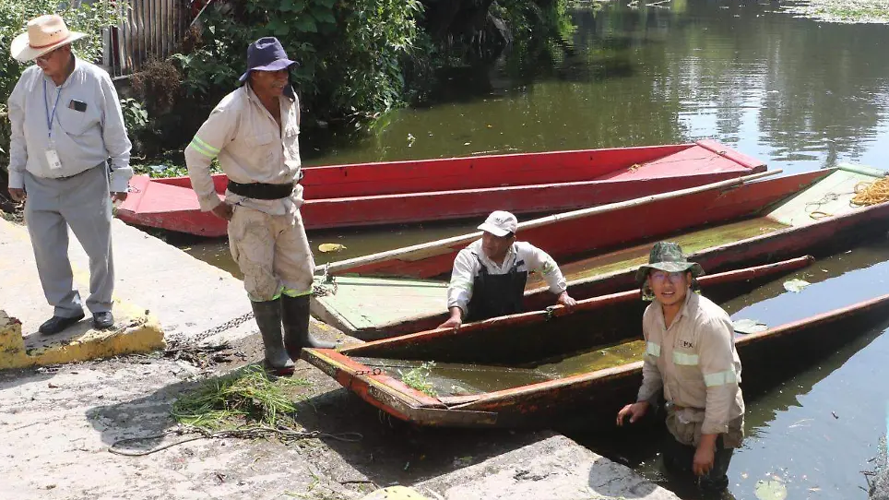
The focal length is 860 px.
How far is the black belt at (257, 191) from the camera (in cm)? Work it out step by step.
Opposite edges: (227, 188), (293, 190)
True size ≈ 35.0 cm
Apparent size = sqrt((293 - 227)^2 + (190 - 188)^2) = 66 px
Distance from the camera = focal length * true size / apparent size = 860 * 35.0 / 66 = 456.1 cm
